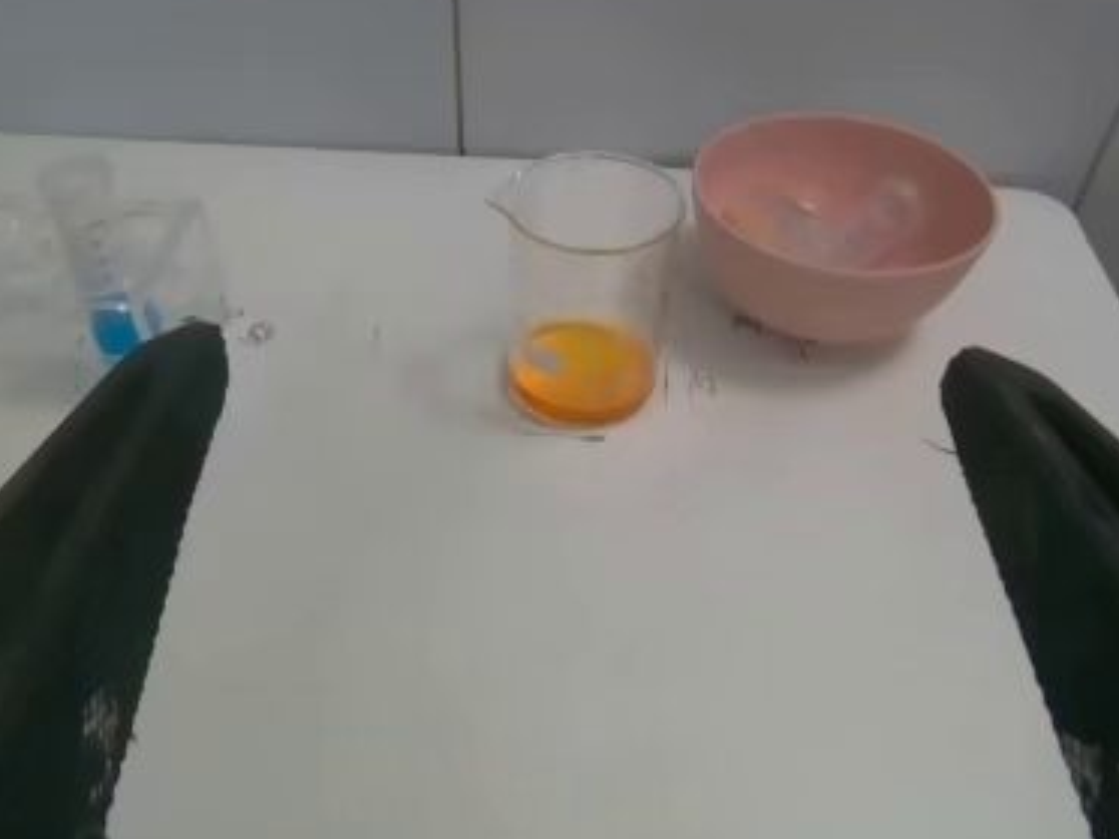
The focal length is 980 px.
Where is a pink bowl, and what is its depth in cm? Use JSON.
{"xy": [813, 157], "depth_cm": 54.8}
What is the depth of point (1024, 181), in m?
0.620
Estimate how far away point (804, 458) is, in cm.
45.6
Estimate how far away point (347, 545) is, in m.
0.421
